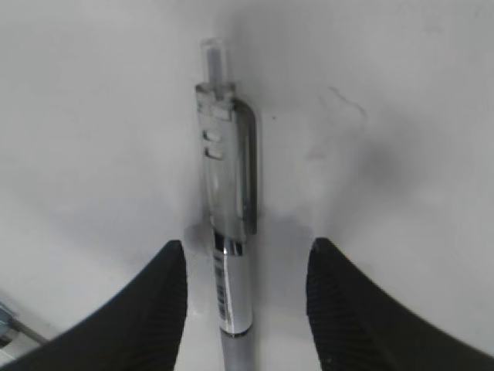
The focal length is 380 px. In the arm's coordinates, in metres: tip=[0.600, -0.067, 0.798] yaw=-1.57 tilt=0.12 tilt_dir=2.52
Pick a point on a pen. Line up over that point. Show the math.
Pen: at (231, 232)
Spot straight below the gripper: (244, 250)
Error right in the image ≈ -0.004 m
Error up in the image ≈ 0.010 m
Image right, in the arm's axes = (cos(yaw), sin(yaw)) = (cos(-1.57), sin(-1.57)) = (0.001, -1.000)
Image up, in the arm's axes = (-sin(yaw), cos(yaw)) = (1.000, 0.001)
Move = error right × image right + error up × image up = -0.004 × (0.001, -1.000) + 0.010 × (1.000, 0.001) = (0.010, 0.004) m
Goal = tip + move = (0.600, -0.067) + (0.010, 0.004) = (0.610, -0.063) m
Length of the move = √(0.010² + 0.004²) = 0.011 m
Lined up before moving (within 0.02 m)? 0.011 < 0.02, so yes
